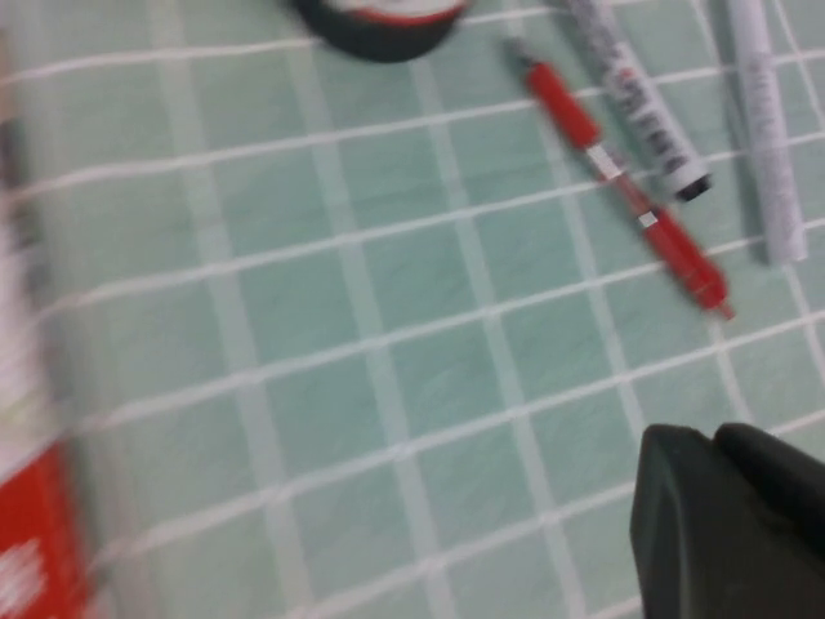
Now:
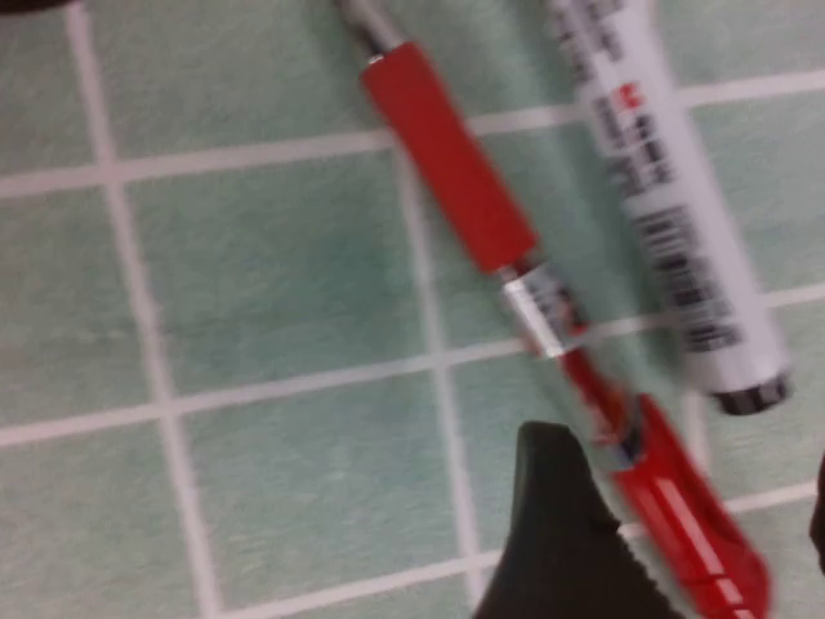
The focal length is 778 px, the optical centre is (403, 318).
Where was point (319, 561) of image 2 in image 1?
[530, 280]
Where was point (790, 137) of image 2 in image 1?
[686, 95]
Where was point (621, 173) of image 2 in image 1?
[626, 105]
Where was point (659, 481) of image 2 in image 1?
[667, 229]
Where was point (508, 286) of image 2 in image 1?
[589, 152]
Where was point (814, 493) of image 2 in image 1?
[736, 246]
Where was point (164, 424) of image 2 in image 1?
[458, 222]
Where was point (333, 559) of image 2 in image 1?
[535, 278]
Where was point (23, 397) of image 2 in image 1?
[404, 212]
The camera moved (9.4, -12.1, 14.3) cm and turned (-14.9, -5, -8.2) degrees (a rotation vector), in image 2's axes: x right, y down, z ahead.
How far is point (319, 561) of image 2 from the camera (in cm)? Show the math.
Same point in image 1: (530, 280)
Lens distortion: small
Without the rotation = (530, 280) rotated by (14.9, 5, 8.2) degrees = (628, 93)
Disparity in y = 93 - 561 = -468 px
Pixels from centre = 93 - 318 = -225 px
Depth = (focal length × move down - pixels from centre × move ahead) / disparity = (778 × (-12.1) - (-225) × 14.3) / (-468) = (-9413.8 - (-3217.5)) / (-468) = -6196.3 / (-468) = 13.2 cm
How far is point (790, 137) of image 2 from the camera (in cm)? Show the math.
Same point in image 1: (686, 95)
Lens distortion: small
Without the rotation = (686, 95) rotated by (14.9, 5, 8.2) degrees = (854, -104)
Disparity in y = -104 - 137 = -241 px
Pixels from centre = -104 - 318 = -422 px
Depth = (focal length × move down - pixels from centre × move ahead) / disparity = (778 × (-12.1) - (-422) × 14.3) / (-241) = (-9413.8 - (-6034.6)) / (-241) = -3379.2 / (-241) = 14.0 cm
